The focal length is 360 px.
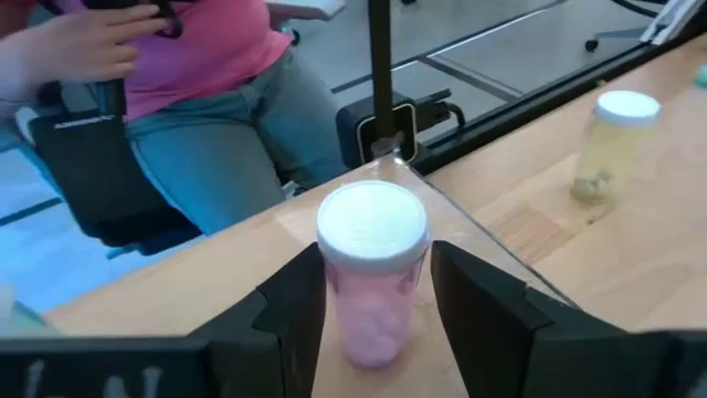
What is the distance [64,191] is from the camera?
2.287 ft

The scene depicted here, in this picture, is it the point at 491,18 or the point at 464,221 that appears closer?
the point at 464,221

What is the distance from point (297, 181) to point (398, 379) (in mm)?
692

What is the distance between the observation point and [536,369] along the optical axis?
0.204 ft

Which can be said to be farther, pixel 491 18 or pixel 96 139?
pixel 491 18

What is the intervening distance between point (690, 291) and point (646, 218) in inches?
1.89

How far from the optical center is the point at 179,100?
0.649 m

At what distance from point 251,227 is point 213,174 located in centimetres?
52.2

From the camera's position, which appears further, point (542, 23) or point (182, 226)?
point (542, 23)

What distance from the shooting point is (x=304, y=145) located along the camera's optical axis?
0.741 meters

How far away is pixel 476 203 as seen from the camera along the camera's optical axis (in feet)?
0.757

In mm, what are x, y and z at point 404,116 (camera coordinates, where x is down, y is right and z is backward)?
(-51, 35, -230)

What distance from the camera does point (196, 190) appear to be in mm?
657

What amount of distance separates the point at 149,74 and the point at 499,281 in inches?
26.46

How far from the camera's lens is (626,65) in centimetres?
33.3

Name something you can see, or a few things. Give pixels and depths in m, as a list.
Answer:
- seated person [210, 100]: 0.667 m
- yellowish bottle [608, 144]: 0.191 m
- white cap [372, 227]: 0.089 m

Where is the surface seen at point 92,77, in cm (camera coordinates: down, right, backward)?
(-14.5, -31.5, -43.4)

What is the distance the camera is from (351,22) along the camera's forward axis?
2.773 m
